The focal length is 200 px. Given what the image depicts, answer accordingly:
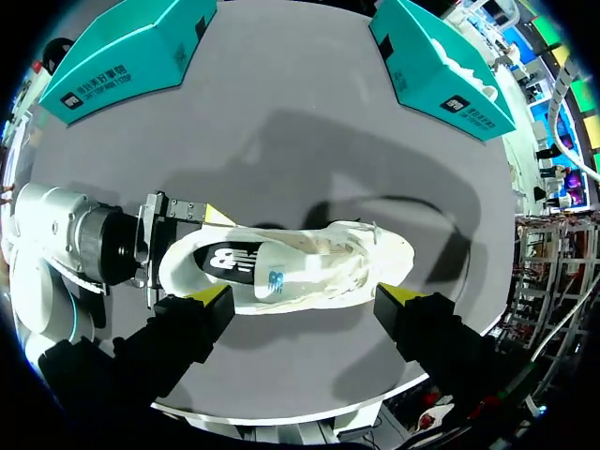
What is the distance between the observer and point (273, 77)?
26.4 centimetres

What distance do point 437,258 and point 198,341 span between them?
1.261 ft

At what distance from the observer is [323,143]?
27.3cm

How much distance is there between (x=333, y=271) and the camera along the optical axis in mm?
180

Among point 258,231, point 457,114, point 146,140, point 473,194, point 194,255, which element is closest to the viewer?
point 258,231

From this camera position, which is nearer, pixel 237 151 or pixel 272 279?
pixel 272 279

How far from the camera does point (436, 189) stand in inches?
12.37

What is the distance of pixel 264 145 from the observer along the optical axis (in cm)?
25.6

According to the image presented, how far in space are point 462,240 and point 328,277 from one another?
13.89 inches

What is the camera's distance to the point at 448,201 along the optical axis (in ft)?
1.053

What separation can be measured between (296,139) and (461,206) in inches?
14.45

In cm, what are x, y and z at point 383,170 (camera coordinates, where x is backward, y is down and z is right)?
(-29.1, -7.3, 12.5)

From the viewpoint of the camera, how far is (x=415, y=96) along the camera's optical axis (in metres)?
0.274

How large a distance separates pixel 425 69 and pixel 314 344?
477 mm

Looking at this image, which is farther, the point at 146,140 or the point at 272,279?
the point at 146,140

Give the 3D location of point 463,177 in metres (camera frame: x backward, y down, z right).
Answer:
(-0.339, -0.087, 0.361)

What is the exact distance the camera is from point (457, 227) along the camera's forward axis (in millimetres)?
325

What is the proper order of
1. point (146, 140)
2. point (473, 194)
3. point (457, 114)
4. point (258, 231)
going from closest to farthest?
point (258, 231)
point (146, 140)
point (457, 114)
point (473, 194)

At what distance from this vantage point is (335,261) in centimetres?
18.2

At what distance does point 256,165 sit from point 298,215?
8.7 cm

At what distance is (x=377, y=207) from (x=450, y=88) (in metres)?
0.264

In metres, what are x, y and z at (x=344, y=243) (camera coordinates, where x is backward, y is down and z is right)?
(-0.183, 0.025, 0.038)

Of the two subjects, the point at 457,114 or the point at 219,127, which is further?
the point at 457,114
